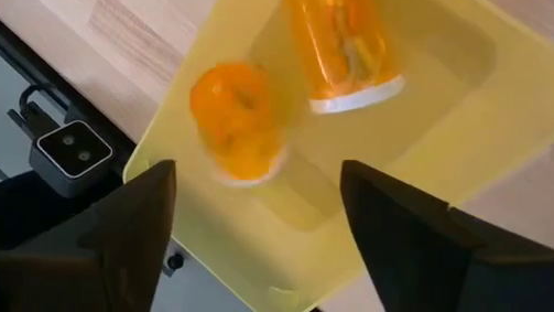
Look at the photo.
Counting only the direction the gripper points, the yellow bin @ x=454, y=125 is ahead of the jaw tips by 7.9 centimetres.
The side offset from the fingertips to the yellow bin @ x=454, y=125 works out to 10.7 centimetres to the right.
